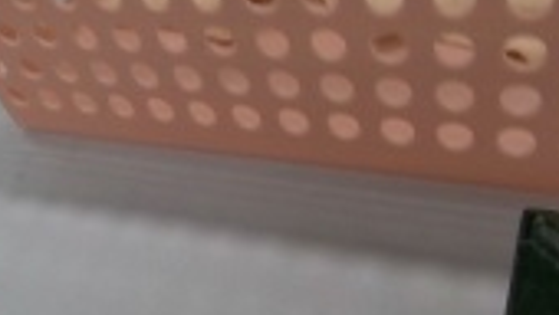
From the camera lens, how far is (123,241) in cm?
22.5

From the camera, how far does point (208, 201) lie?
9.02 inches

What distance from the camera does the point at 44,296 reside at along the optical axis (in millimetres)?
216

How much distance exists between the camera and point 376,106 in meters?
0.20

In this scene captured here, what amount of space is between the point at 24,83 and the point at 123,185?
4.9cm

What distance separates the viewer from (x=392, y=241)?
208 millimetres

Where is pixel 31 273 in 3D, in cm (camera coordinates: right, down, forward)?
(-8.1, 3.8, 22.3)

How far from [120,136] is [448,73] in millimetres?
118

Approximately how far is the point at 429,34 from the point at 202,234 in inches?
3.61

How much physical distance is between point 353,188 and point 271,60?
5.1cm

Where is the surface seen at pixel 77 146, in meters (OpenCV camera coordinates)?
(-0.075, -0.004, 0.258)

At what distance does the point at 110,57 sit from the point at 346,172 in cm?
8.1

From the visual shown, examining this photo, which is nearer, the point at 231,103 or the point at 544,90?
the point at 544,90

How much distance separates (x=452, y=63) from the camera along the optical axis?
17.7cm

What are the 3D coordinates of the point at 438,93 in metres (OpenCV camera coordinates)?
(0.039, -0.016, 0.187)

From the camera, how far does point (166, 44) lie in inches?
7.94

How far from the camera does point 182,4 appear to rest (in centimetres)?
18.6

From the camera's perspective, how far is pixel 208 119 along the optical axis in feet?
0.74
